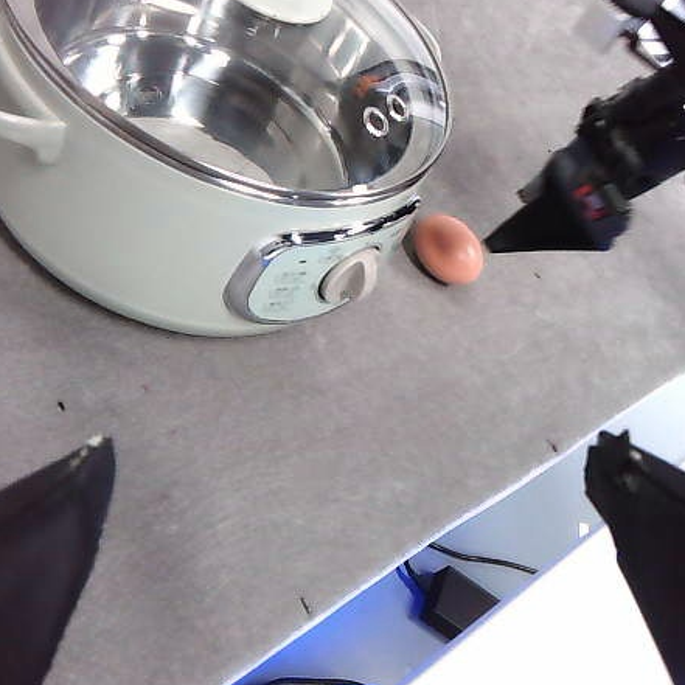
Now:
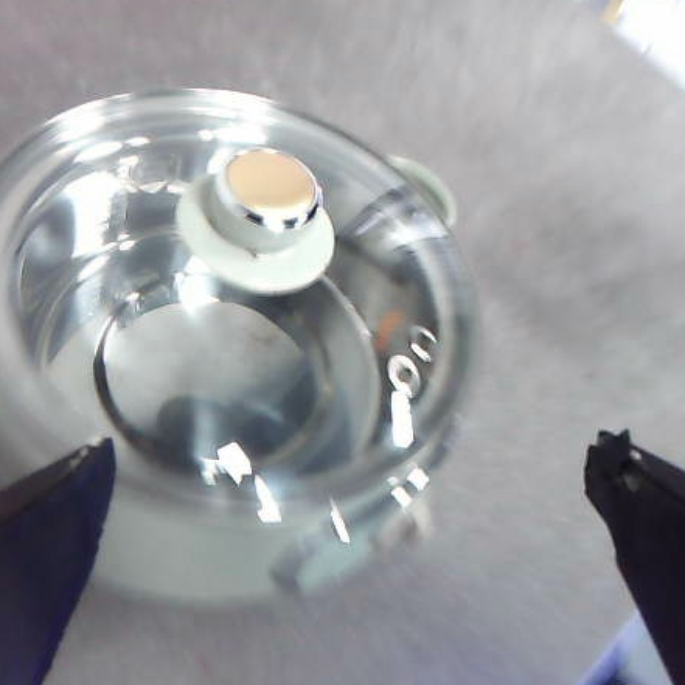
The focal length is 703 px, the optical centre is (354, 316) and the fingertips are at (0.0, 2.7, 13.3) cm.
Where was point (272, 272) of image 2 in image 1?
[275, 2]
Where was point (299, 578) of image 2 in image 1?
[250, 304]
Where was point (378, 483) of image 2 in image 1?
[339, 212]
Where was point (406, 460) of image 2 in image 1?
[368, 202]
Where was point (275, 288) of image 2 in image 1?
[275, 17]
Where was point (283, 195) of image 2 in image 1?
out of view
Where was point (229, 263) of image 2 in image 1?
out of view
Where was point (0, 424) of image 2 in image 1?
[15, 76]
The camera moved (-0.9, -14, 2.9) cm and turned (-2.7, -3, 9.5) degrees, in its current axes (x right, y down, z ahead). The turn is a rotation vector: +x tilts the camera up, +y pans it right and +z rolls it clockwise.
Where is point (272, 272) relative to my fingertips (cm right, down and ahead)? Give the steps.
Same point in image 1: (275, 2)
Lens distortion: small
Without the rotation = (275, 2) rotated by (2.7, 3, -9.5) degrees = (256, -22)
Parallax in y = -22 - 272 = -294 px
Pixels from centre = -22 - 316 = -338 px
Depth = (focal length * move down - pixels from centre * move ahead) / parallax = (703 * (-14) - (-338) * 2.9) / (-294) = (-9842 - (-980.2)) / (-294) = -8861.8 / (-294) = 30.1 cm
Right of the camera = (x - centre x) * depth / focal length = (272 - 354) * 30.1 / 703 = -3.5 cm
Down from the camera = (y - centre y) * depth / focal length = (272 - 316) * 30.1 / 703 = -1.9 cm
From the fingertips = (right, down, depth) - fingertips = (-3.5, -1.9, 30.1) - (0.0, 2.7, 13.3) = (-3.5, -4.6, 16.8) cm
If I closed now, would that point be between the fingertips? no
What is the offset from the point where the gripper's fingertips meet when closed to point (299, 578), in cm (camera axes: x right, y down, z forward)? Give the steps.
Same point in image 1: (250, 304)
Lens distortion: small
Without the rotation = (250, 304) rotated by (2.7, 3, -9.5) degrees = (284, 285)
Parallax in y = 285 - 578 = -293 px
Pixels from centre = 285 - 316 = -31 px
Depth = (focal length * move down - pixels from centre * move ahead) / parallax = (703 * (-14) - (-31) * 2.9) / (-293) = (-9842 - (-89.9)) / (-293) = -9752.1 / (-293) = 33.3 cm
Right of the camera = (x - centre x) * depth / focal length = (299 - 354) * 33.3 / 703 = -2.6 cm
Down from the camera = (y - centre y) * depth / focal length = (578 - 316) * 33.3 / 703 = 12.4 cm
From the fingertips = (right, down, depth) - fingertips = (-2.6, 12.4, 33.3) - (0.0, 2.7, 13.3) = (-2.6, 9.7, 20.0) cm
If I closed now, would that point be between the fingertips? no
